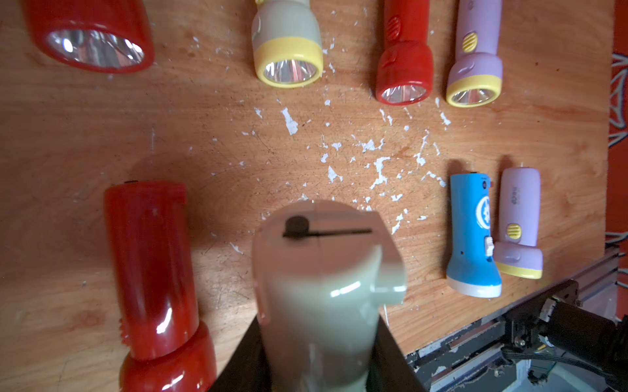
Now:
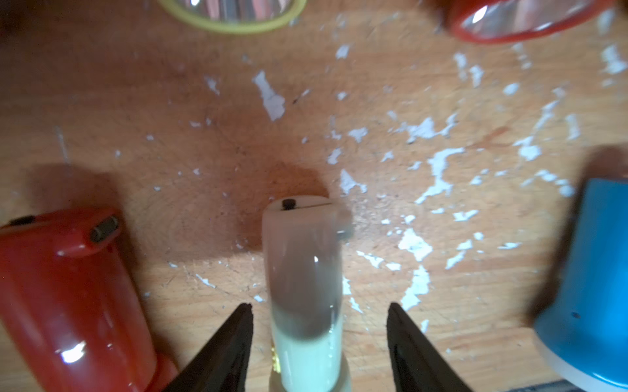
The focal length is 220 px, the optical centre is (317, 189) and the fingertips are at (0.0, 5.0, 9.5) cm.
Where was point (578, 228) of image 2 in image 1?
[452, 204]
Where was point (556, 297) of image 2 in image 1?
[452, 249]
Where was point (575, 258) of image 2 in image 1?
[454, 220]
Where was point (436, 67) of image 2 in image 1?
[371, 114]
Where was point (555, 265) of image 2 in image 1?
[448, 230]
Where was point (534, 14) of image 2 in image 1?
[409, 95]
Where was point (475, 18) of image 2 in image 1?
[386, 93]
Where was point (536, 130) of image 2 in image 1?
[421, 149]
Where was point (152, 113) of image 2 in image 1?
[219, 124]
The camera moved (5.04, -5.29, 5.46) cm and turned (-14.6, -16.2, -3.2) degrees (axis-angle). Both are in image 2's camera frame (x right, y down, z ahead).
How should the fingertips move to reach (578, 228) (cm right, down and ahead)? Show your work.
In image 1: (452, 204)
Lens distortion: small
Without the rotation = (452, 204) rotated by (14.6, 16.2, 3.2) degrees = (562, 155)
Disparity in y = 155 − 228 = -73 px
Pixels from centre = 155 − 189 = -34 px
Depth = (focal length × move down − pixels from centre × move ahead) ÷ disparity = (220 × (-5.29) − (-34) × 5.46) ÷ (-73) = (-1163.8 − (-185.64)) ÷ (-73) = -978.16 ÷ (-73) = 13.4 cm
Right of the camera ≈ 15.9 cm
Down from the camera ≈ 2.2 cm
Offset = (right, down, depth) − fingertips = (15.9, 2.2, 13.4) − (0.0, 5.0, 9.5) = (15.9, -2.8, 3.9) cm
Between the fingers? no
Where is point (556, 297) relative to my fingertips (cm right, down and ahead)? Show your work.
In image 1: (452, 249)
Lens distortion: small
Without the rotation = (452, 249) rotated by (14.6, 16.2, 3.2) degrees = (546, 210)
Disparity in y = 210 − 297 = -87 px
Pixels from centre = 210 − 189 = 21 px
Depth = (focal length × move down − pixels from centre × move ahead) ÷ disparity = (220 × (-5.29) − 21 × 5.46) ÷ (-87) = (-1163.8 − 114.66) ÷ (-87) = -1278.46 ÷ (-87) = 14.7 cm
Right of the camera ≈ 16.0 cm
Down from the camera ≈ 6.8 cm
Offset = (right, down, depth) − fingertips = (16.0, 6.8, 14.7) − (0.0, 5.0, 9.5) = (16.0, 1.8, 5.2) cm
Between the fingers? no
